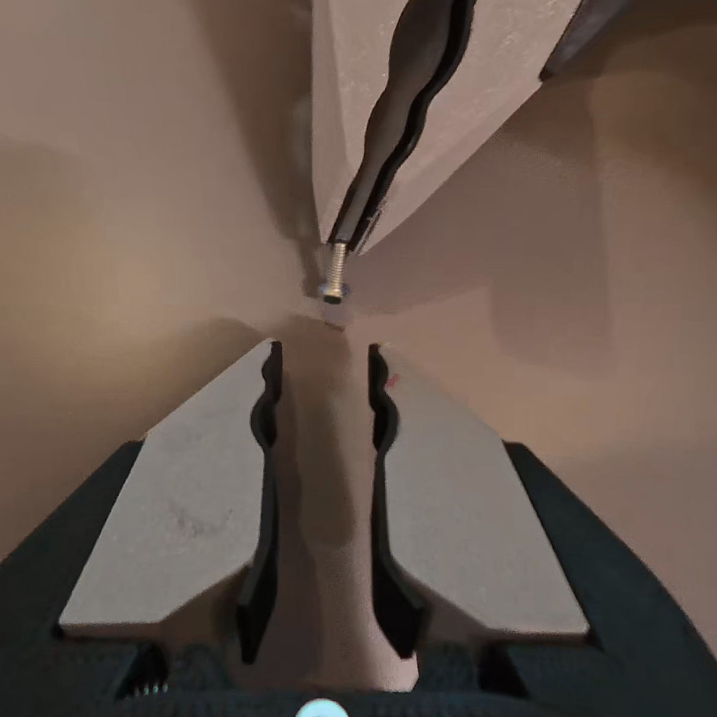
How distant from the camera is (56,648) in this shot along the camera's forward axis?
0.06 metres

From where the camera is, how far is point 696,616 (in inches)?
6.87

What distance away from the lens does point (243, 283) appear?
17.0 centimetres

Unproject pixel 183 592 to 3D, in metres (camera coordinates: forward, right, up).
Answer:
(0.063, -0.024, -0.032)

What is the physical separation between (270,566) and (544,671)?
0.132 feet

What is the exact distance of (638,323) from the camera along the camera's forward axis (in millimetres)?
203

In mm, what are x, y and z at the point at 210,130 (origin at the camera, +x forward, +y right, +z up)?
(183, -55, 82)

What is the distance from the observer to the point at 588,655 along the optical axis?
0.06m

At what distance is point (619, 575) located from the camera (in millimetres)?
71

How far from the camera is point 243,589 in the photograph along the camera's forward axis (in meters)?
0.07

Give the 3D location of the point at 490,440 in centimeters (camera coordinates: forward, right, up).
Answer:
(9.6, 2.5, -1.7)

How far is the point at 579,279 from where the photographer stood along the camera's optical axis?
0.20 meters

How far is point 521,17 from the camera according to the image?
0.417 ft
